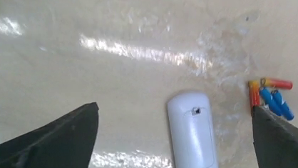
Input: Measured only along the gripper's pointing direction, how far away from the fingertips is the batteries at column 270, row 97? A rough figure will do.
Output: 11 centimetres.
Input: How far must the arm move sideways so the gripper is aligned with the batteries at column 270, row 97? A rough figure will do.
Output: Right: 11 centimetres.
